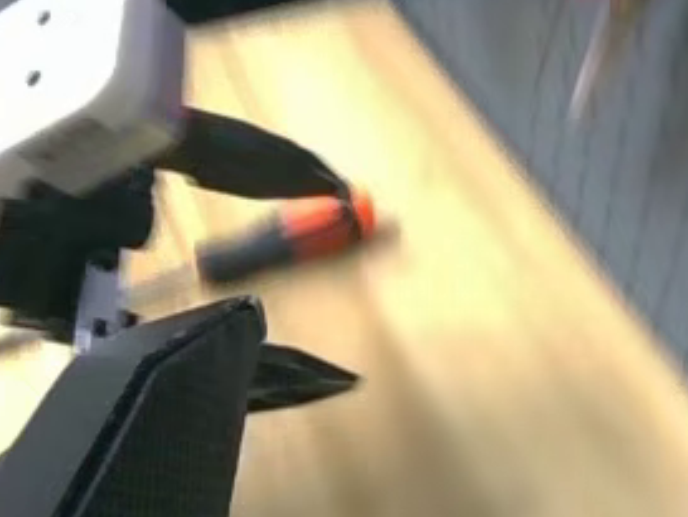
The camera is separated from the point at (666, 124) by 36.2 cm.
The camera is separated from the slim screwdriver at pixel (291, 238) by 48.4 cm.
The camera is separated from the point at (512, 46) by 47.6 cm.
